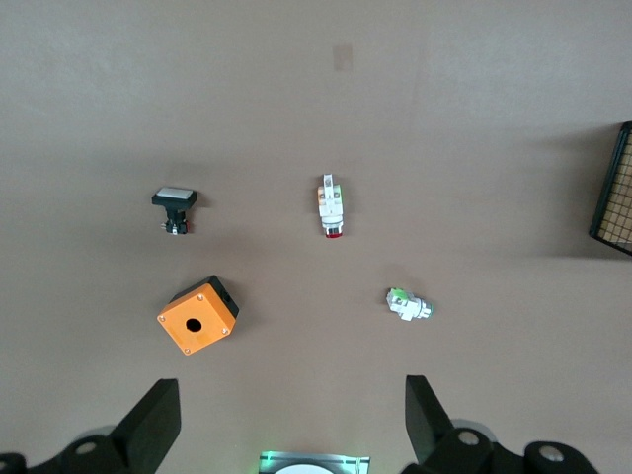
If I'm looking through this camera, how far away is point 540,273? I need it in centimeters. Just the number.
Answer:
55.7
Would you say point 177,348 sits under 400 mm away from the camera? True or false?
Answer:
false
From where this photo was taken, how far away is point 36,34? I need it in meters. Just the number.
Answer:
0.460
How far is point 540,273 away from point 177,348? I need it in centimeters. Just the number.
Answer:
56.4
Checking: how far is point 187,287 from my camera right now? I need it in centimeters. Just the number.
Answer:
56.9
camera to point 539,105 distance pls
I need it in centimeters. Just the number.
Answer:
48.3
